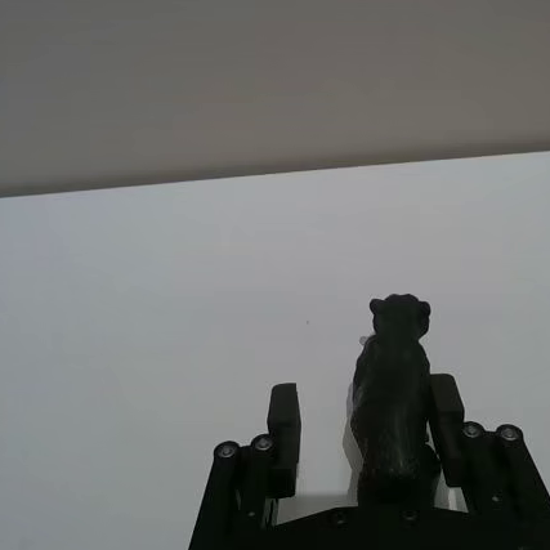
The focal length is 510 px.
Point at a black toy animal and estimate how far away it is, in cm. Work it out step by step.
Location: (390, 387)
Endpoints: (353, 403), (430, 398)
Apparent span = sqrt((430 - 353)**2 + (403 - 398)**2) = 77 px
Physical span ~ 2.4 cm
Distance from the camera = focal length * physical span / apparent span = 510 * 2.4 / 77 = 15.9 cm
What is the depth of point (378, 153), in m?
0.268
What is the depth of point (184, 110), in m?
0.240
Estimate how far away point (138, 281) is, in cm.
23.1
